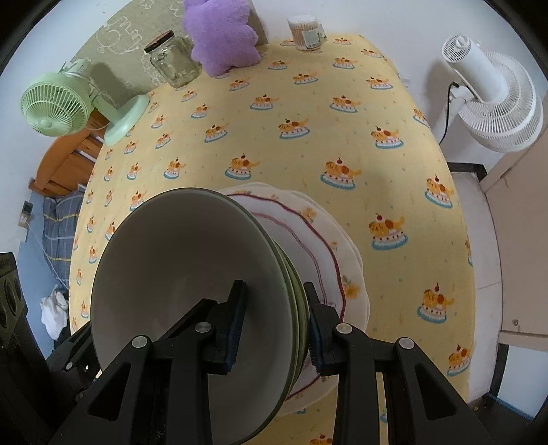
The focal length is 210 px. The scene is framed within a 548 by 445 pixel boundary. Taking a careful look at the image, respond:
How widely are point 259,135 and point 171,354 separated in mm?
254

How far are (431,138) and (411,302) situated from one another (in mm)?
197

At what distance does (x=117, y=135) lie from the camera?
37.2 centimetres

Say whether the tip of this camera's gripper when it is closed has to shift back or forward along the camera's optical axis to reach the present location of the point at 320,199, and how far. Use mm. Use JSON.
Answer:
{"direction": "forward", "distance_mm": 76}

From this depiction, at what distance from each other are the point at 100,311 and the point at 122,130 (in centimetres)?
48.2

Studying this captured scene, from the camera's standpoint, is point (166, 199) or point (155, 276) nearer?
point (166, 199)

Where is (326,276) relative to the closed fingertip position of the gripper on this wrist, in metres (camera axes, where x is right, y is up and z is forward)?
(0.035, 0.008, 0.010)

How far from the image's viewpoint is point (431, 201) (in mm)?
171

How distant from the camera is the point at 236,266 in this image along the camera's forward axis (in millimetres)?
115

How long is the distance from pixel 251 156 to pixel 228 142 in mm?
46

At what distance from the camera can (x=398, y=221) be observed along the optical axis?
6.99 inches

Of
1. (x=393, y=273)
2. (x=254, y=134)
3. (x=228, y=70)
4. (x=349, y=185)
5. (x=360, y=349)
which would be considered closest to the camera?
(x=360, y=349)

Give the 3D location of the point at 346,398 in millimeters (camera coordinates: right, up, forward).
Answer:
(21, -47, 44)

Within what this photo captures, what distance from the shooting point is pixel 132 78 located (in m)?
0.360

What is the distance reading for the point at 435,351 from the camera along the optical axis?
0.436ft

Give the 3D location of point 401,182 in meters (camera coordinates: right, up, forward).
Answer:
(0.134, 0.054, 0.186)

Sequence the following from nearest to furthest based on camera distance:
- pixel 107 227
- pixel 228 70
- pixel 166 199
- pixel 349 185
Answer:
pixel 166 199 < pixel 349 185 < pixel 107 227 < pixel 228 70

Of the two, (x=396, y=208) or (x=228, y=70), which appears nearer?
(x=396, y=208)

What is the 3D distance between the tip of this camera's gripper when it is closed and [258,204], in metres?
0.069

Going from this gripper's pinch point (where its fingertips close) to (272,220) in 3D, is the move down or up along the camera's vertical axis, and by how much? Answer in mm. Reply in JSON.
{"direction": "up", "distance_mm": 47}

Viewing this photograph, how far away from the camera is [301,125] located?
0.773ft

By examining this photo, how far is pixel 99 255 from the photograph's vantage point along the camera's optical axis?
287mm

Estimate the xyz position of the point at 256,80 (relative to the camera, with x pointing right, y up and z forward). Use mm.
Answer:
(-28, 260, 287)

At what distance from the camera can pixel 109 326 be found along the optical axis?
0.313ft

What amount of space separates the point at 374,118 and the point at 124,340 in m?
0.329

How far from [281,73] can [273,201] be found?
274 millimetres

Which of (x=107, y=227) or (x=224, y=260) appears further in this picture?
(x=107, y=227)
